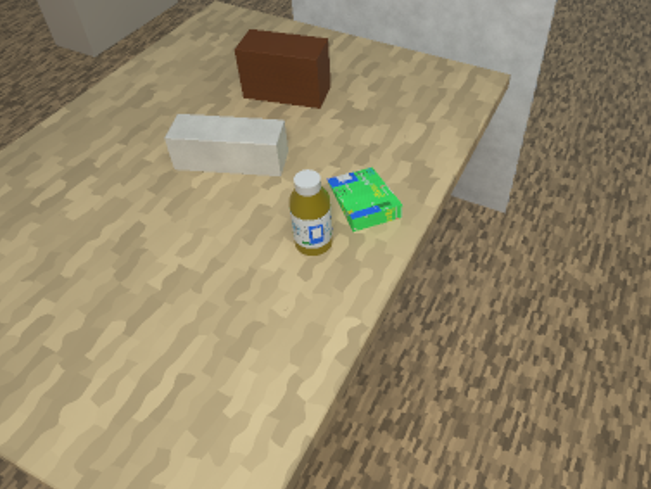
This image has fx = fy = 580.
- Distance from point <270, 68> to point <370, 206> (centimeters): 30
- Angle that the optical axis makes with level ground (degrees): 50
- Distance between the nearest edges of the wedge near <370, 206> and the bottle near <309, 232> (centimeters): 3
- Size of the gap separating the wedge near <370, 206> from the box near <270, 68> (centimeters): 16
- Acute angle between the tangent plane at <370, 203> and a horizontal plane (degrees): 12
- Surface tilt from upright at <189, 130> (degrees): 88
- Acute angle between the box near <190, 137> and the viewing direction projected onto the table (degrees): 78
